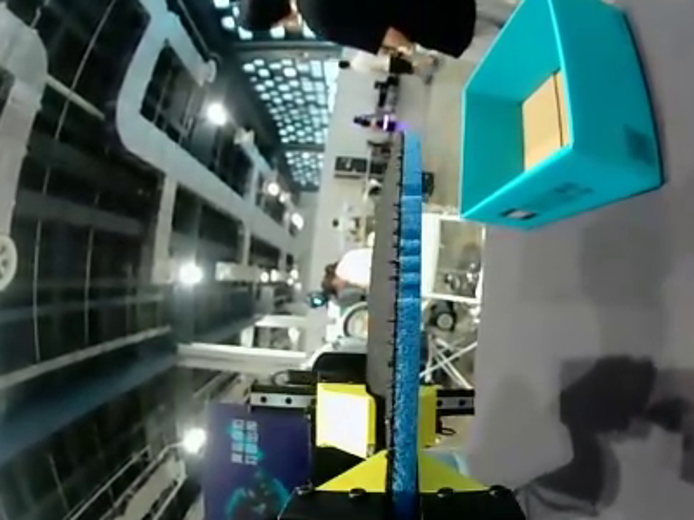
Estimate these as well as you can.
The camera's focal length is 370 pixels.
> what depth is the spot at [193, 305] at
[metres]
6.82 meters
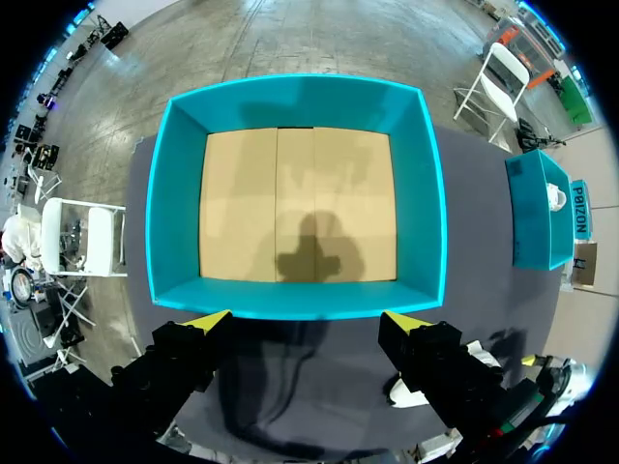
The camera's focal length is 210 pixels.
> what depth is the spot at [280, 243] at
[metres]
0.34 meters
